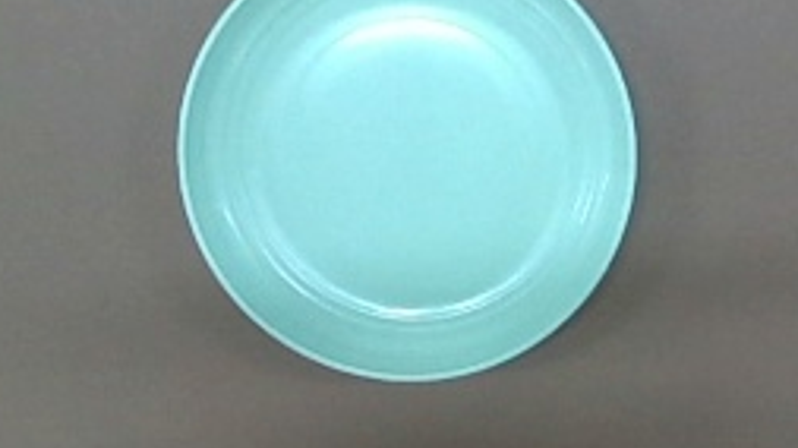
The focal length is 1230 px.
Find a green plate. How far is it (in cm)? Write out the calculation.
Pixel: (405, 124)
Endpoints: (181, 154), (635, 154)
Apparent span = 635 - 181 = 454 px
Real span ≈ 19.6 cm
Distance from the camera = focal length * real span / apparent span = 1230 * 19.6 / 454 = 53.1 cm
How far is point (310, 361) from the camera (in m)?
0.57
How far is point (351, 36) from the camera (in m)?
0.54
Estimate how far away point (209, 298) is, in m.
0.56
